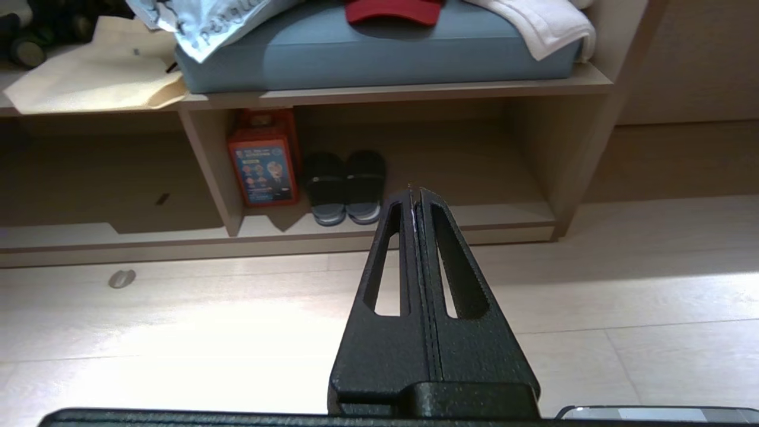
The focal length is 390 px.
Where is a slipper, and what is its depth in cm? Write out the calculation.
Position in the image: (364, 166)
Edge pixels: (347, 187), (384, 187)
Span in pixels = 384 - 347 = 37 px
True span ≈ 9.6 cm
Distance = focal length × true span / span in pixels = 390 × 9.6 / 37 = 101.2 cm
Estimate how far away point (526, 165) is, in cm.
109.8
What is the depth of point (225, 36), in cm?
58.2
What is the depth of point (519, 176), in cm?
107.0
